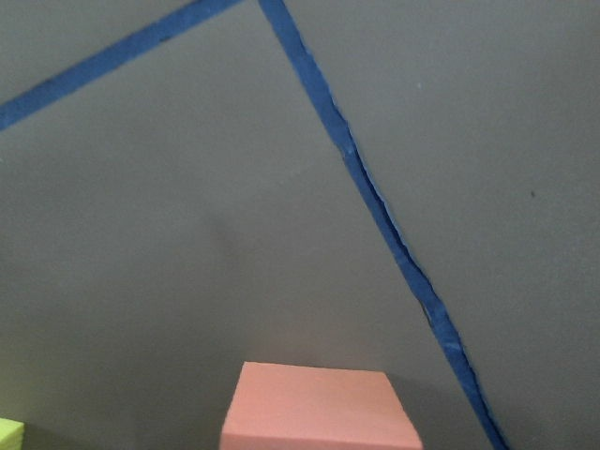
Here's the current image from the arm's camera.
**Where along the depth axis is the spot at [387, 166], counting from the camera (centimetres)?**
18.7 cm

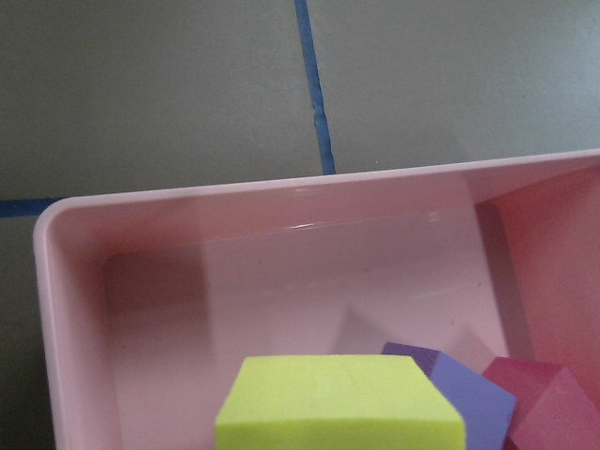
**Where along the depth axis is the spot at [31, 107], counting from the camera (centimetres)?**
26.5 cm

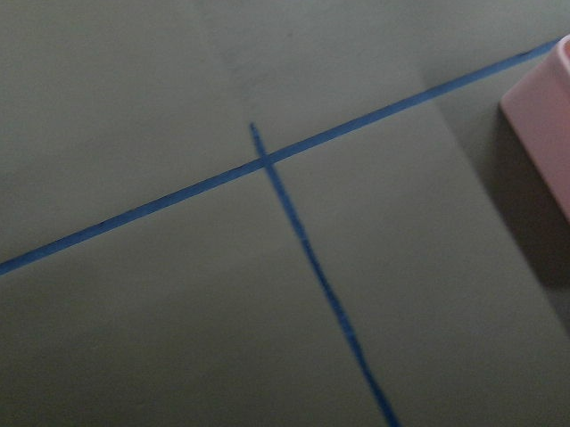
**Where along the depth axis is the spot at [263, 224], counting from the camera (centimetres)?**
38.8 cm

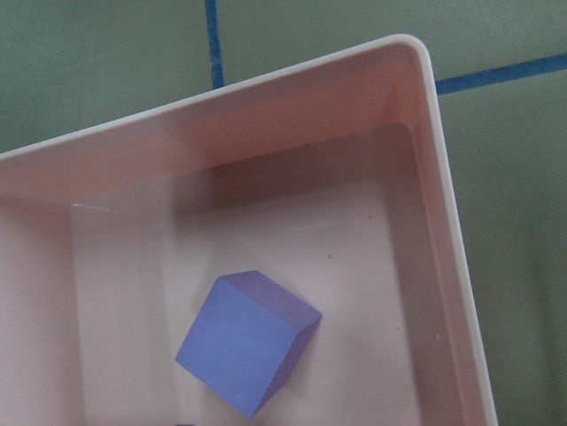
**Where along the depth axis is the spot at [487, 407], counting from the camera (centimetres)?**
16.6 cm

